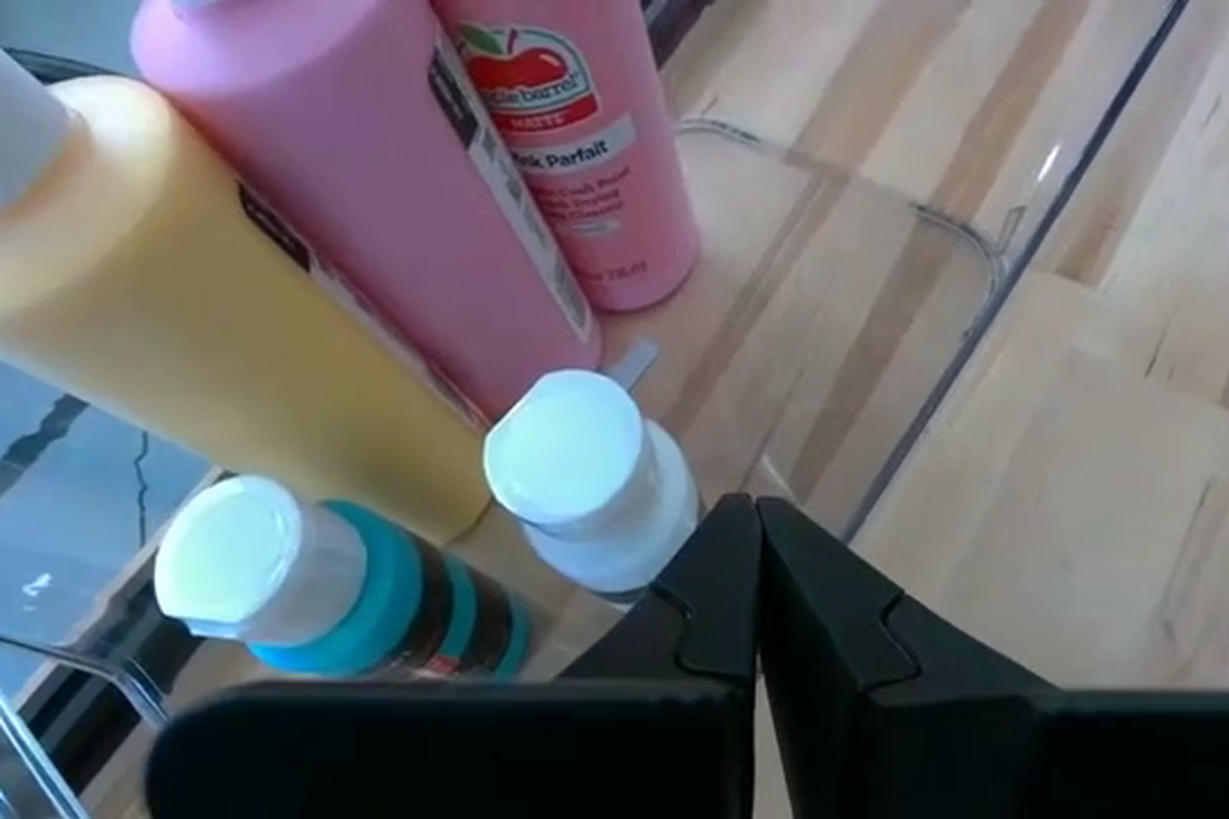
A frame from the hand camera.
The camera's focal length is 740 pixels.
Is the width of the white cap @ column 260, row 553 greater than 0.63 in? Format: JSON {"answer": true}
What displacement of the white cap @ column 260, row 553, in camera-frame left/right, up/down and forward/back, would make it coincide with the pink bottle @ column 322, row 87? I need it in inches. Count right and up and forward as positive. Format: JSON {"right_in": 0.4, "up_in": 3.0, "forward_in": -0.1}
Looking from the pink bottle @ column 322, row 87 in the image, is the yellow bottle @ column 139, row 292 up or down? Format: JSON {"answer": "down"}
